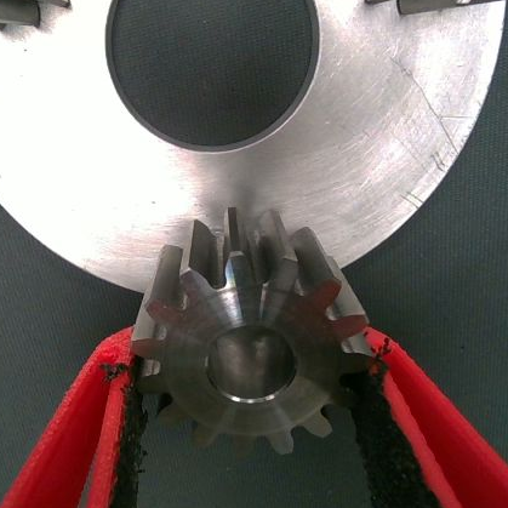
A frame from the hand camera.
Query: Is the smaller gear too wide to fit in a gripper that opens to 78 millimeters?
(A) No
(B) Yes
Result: A
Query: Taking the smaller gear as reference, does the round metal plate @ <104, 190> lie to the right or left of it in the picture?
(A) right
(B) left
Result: B
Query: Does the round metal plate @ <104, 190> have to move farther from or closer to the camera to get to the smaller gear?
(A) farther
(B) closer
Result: B
